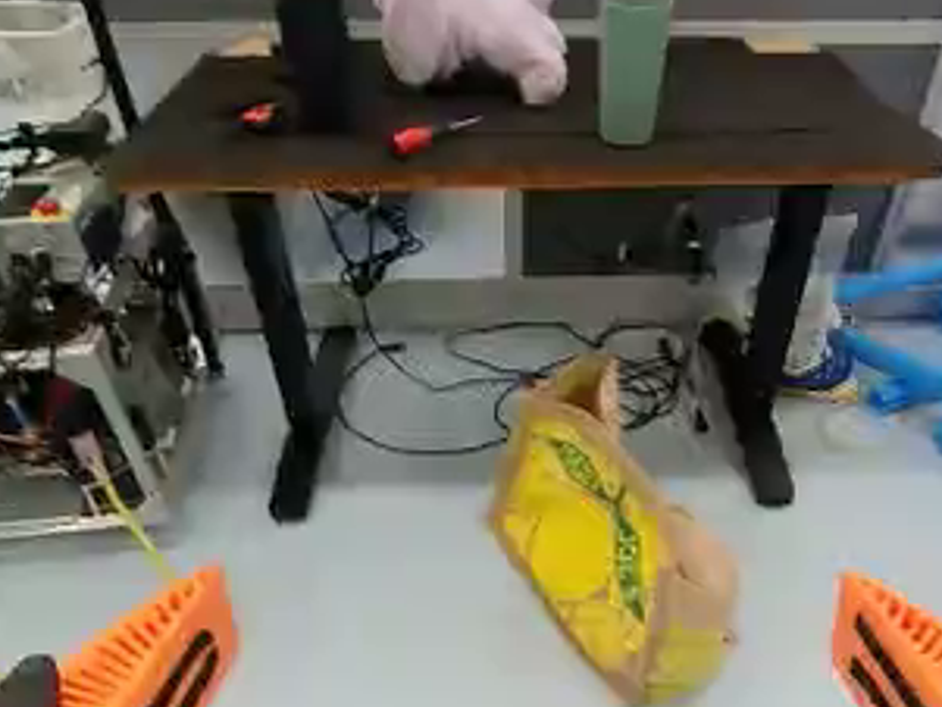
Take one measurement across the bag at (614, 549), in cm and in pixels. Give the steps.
Real span ≈ 46.5 cm
Edge pixels: (526, 400), (696, 685)
Span in pixels = √((696 - 526)² + (685 - 400)²) = 332 px
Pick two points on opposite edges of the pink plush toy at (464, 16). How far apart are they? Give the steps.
Real span ≈ 26.0 cm
Edge pixels: (372, 2), (560, 32)
Span in pixels = √((560 - 372)² + (32 - 2)²) = 190 px
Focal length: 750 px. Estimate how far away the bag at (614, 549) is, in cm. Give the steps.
Depth = focal length · real span / span in pixels = 750 · 46.5 / 332 = 105.0 cm
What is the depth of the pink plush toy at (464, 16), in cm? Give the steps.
Depth = focal length · real span / span in pixels = 750 · 26.0 / 190 = 102.6 cm
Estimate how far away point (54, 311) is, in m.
1.08
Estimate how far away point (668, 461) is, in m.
1.47
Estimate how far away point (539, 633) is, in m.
1.17
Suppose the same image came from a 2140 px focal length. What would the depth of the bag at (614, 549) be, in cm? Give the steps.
Depth = focal length · real span / span in pixels = 2140 · 46.5 / 332 = 299.7 cm
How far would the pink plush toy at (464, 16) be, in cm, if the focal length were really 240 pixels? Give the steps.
Depth = focal length · real span / span in pixels = 240 · 26.0 / 190 = 32.8 cm
